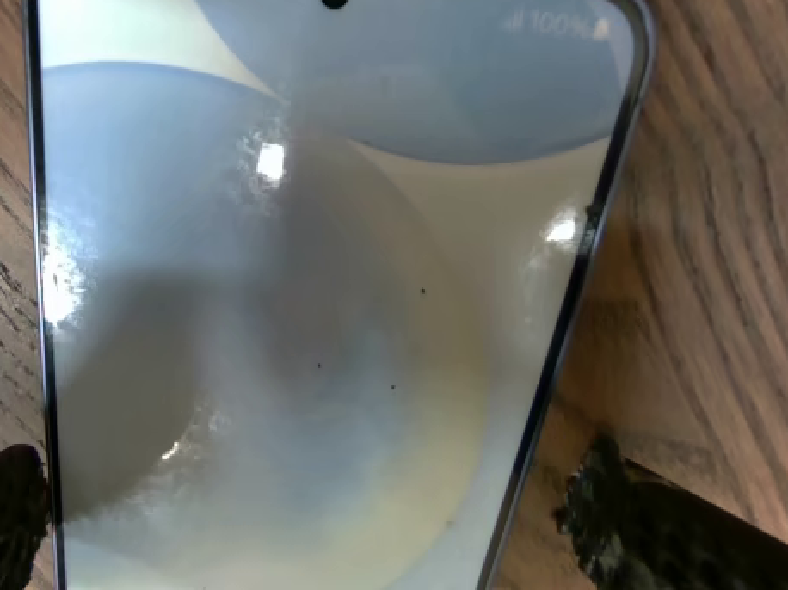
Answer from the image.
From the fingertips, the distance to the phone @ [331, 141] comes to 6 cm.
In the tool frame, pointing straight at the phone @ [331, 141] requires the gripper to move up.
